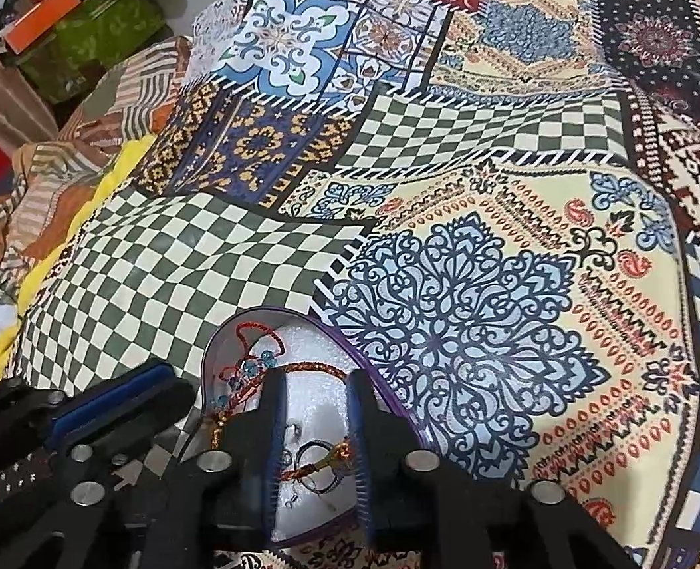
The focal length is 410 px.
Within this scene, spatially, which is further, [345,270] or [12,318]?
[12,318]

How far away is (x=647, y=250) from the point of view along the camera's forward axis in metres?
0.15

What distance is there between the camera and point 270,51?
13.44 inches

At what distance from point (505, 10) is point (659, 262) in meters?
0.38

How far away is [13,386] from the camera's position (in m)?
0.12

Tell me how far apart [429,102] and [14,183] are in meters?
0.91

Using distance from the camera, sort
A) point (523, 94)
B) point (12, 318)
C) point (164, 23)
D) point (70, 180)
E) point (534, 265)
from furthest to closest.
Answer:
point (164, 23)
point (70, 180)
point (12, 318)
point (523, 94)
point (534, 265)

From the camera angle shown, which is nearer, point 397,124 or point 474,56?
point 397,124

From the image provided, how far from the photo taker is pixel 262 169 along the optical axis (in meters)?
0.29

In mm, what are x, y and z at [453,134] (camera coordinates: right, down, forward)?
(76, -107, 276)

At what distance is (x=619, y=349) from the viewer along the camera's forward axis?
0.442ft

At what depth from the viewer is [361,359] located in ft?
0.50

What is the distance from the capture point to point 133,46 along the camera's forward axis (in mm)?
1166

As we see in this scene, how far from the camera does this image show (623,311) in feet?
0.47

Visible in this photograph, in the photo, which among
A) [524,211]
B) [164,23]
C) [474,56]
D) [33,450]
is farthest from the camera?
[164,23]

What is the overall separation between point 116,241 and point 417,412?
23.1cm

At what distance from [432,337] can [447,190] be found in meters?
0.09

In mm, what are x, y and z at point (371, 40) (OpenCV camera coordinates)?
(24, -224, 333)

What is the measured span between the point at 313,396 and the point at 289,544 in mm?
59

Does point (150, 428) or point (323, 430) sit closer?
point (150, 428)

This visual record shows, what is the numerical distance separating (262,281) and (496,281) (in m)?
0.12

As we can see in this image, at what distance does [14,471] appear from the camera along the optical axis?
0.664 feet

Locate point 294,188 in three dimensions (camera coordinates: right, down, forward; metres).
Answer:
(-0.038, -0.067, 0.280)
